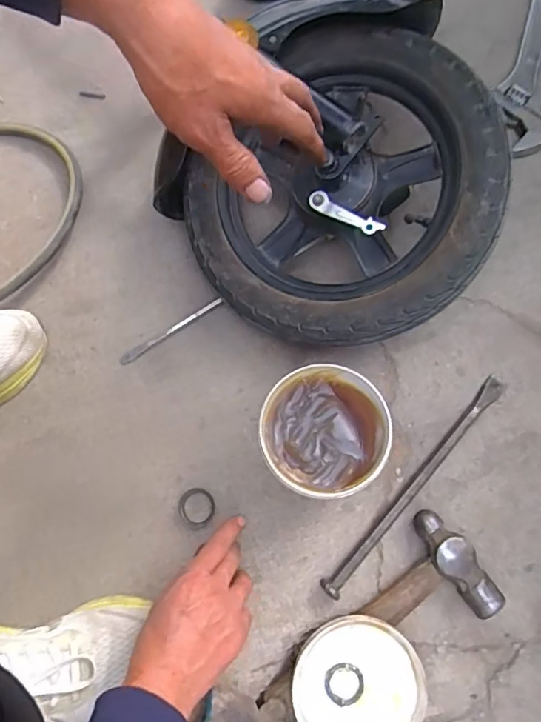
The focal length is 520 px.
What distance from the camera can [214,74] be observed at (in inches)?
11.06

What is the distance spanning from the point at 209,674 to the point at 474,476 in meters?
0.335

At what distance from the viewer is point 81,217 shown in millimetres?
669

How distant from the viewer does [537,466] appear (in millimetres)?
574

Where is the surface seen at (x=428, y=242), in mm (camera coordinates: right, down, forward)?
(165, -124, 533)

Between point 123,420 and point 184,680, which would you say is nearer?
point 184,680

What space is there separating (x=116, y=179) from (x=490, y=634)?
691mm

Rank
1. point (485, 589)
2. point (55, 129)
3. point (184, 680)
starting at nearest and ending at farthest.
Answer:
point (184, 680) → point (485, 589) → point (55, 129)

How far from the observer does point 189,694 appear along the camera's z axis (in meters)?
0.427

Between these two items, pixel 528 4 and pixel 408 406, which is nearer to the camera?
pixel 408 406

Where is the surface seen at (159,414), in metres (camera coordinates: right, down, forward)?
(-0.130, 0.062, 0.607)

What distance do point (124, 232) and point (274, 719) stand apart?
1.856ft

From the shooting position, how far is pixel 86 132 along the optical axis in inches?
28.17

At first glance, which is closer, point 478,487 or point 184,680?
point 184,680

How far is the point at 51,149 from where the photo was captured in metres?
0.689

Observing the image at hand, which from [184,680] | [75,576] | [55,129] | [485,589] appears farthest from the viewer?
[55,129]

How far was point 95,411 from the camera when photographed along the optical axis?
0.611 m

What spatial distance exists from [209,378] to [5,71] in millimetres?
571

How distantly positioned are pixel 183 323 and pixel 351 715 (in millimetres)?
442

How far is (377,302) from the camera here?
1.774 ft

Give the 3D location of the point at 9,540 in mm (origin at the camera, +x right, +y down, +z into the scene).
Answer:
(-285, 196, 575)

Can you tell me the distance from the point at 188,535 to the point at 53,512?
0.155 metres

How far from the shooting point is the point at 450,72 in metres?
0.527
